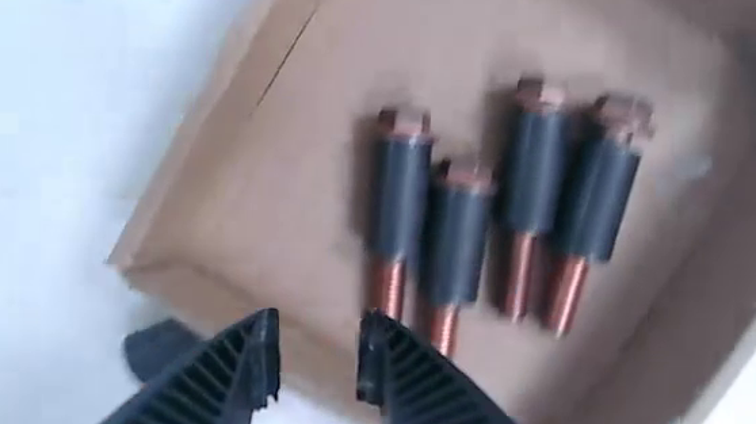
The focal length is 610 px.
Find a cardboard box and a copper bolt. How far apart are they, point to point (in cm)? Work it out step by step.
Cardboard box: at (428, 11), depth ~ 19.5 cm
Copper bolt: at (568, 283), depth ~ 19.3 cm
Offset across the image ~ 9.7 cm
Depth offset = 19.5 - 19.3 = 0.2 cm
Total distance = sqrt(offset across the image**2 + depth offset**2) = sqrt(9.7**2 + 0.2**2) = 9.7 cm
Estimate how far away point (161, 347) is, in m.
0.197
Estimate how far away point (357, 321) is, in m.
0.208
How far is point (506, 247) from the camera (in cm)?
20.3
